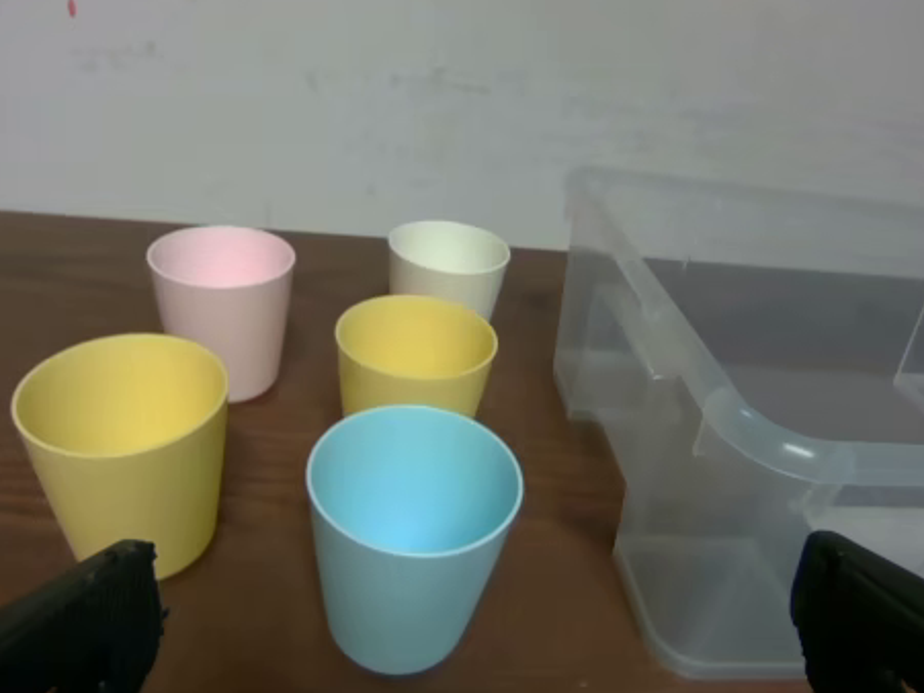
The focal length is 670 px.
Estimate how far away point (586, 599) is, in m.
0.30
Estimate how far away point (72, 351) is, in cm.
26.9
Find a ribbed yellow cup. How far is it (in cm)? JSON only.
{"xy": [119, 404], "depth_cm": 29.1}
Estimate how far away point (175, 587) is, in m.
0.28
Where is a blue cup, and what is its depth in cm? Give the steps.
Pixel: (414, 476)
Edge pixels: (405, 406), (438, 662)
Size in pixels = √((438 - 405)² + (662 - 406)²) = 258 px
True size ≈ 9.7 cm
Depth = focal length · true size / size in pixels = 670 · 9.7 / 258 = 25.2 cm
